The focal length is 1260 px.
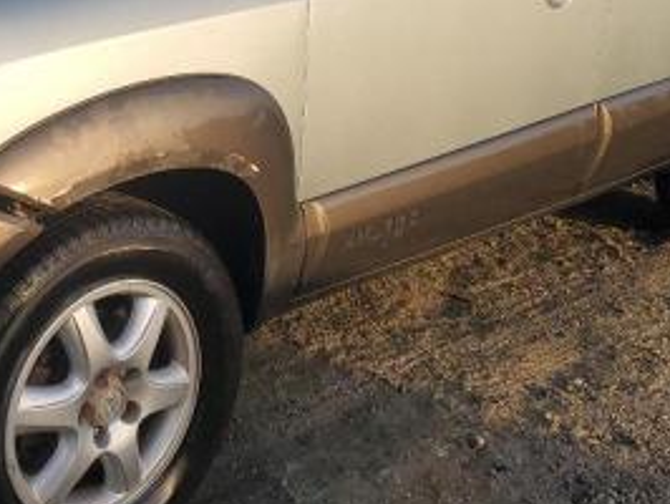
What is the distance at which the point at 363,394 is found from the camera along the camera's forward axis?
343cm

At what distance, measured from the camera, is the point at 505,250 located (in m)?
4.52

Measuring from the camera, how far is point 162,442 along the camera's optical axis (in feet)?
8.77

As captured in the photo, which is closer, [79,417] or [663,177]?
[79,417]

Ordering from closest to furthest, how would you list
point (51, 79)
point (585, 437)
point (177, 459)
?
point (51, 79) → point (177, 459) → point (585, 437)

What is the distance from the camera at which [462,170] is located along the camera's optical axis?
3.20 metres

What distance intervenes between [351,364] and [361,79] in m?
1.02

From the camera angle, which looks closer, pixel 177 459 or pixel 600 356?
pixel 177 459

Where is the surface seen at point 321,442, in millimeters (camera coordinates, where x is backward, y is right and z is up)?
(-3186, -40, -463)

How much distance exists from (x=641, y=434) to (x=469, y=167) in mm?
803

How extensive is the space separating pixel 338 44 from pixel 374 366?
1127 mm

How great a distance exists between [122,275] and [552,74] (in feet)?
4.85

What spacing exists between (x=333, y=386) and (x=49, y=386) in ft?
3.78

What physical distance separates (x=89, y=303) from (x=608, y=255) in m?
2.58

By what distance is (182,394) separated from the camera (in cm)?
266

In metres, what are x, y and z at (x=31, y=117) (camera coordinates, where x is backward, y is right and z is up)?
(-2.17, -0.53, 0.23)

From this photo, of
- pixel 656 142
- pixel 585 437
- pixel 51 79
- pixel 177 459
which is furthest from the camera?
pixel 656 142

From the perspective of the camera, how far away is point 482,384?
3547 millimetres

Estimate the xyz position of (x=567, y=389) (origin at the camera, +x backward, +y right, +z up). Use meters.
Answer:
(-3.57, 0.61, -0.36)

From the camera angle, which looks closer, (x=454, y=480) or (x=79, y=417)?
(x=79, y=417)

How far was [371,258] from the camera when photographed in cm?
307

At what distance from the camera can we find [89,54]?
225cm

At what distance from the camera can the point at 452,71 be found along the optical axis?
3.08 meters
